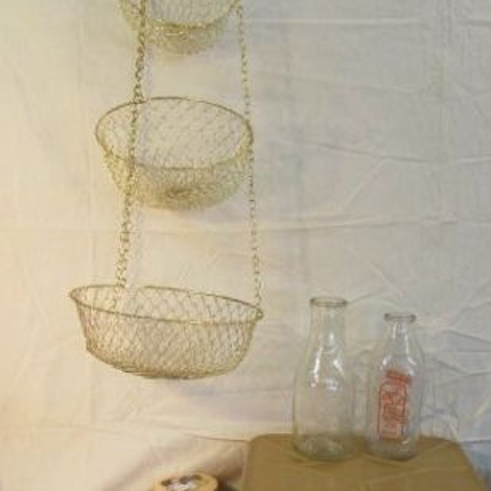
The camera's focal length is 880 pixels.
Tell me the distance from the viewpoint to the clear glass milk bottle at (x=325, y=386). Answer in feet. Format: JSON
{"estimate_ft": 4.4}
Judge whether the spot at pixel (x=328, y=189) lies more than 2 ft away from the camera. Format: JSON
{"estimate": true}
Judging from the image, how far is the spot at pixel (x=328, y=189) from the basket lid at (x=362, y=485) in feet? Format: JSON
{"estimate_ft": 1.5}
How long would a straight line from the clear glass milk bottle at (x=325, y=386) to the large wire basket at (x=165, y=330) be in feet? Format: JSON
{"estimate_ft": 0.8}
